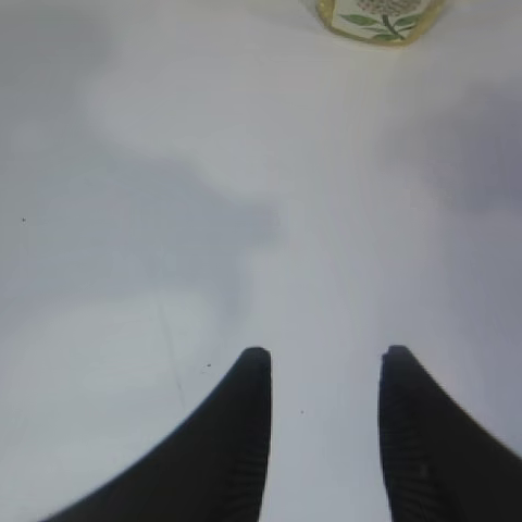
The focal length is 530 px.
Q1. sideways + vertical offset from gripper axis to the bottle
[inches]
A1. 1.1 inches to the right, 3.1 inches up.

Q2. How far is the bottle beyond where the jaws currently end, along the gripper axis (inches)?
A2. 6.6 inches.

